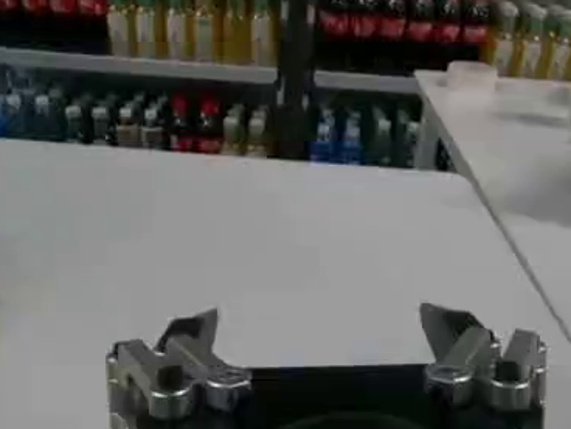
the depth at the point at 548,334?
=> 0.380m
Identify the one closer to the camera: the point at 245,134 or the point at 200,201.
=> The point at 200,201
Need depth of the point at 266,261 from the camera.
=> 0.447m
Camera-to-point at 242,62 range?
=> 1.345m
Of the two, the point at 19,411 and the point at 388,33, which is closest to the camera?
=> The point at 19,411
